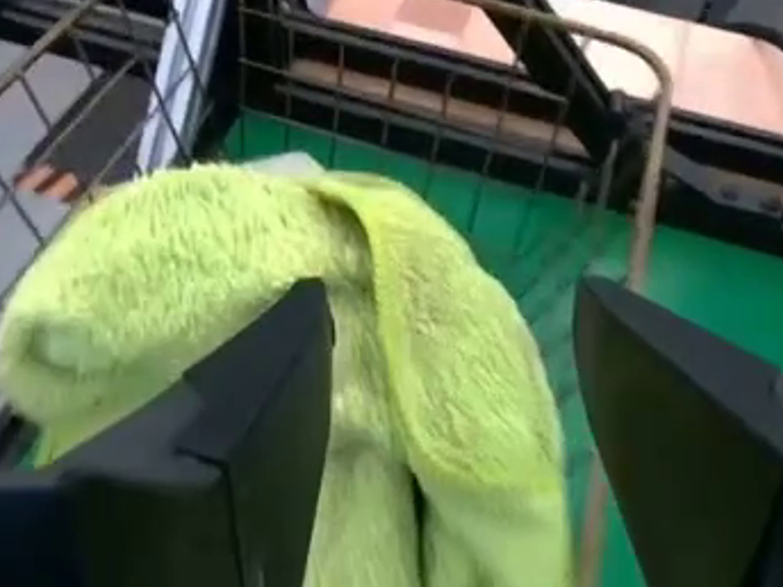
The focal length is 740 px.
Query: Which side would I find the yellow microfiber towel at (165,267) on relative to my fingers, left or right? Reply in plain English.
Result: To grasp the yellow microfiber towel at (165,267), the jaws have to slide left.
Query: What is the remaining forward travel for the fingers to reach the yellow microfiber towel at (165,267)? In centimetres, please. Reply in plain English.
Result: In the gripper's forward direction, the gap from the tips to the yellow microfiber towel at (165,267) measures 5.5 cm.
